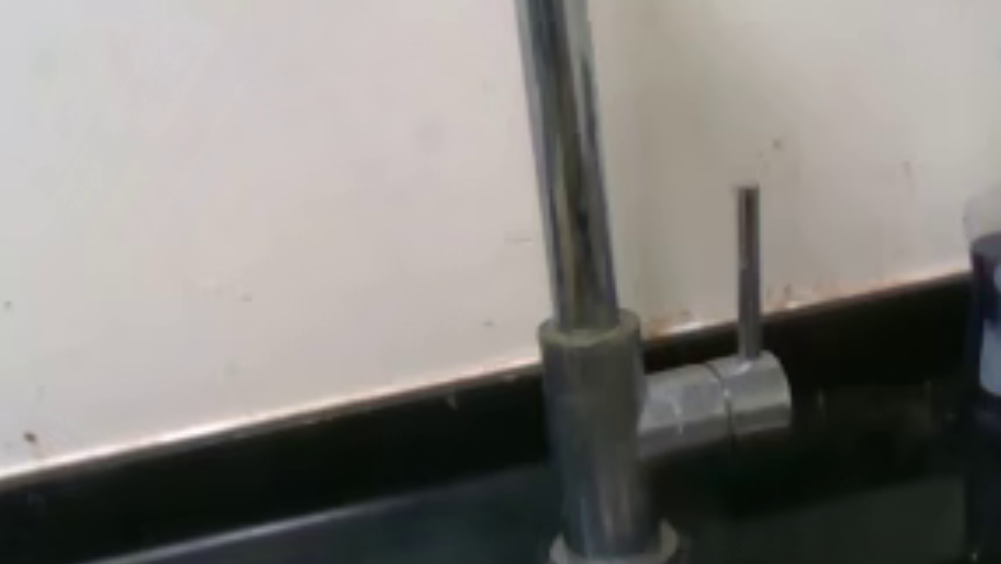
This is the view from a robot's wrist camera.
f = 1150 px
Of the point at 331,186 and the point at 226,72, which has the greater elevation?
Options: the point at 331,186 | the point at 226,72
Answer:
the point at 226,72
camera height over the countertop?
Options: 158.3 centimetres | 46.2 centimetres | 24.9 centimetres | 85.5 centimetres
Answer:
24.9 centimetres
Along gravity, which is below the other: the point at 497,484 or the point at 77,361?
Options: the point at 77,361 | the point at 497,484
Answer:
the point at 497,484
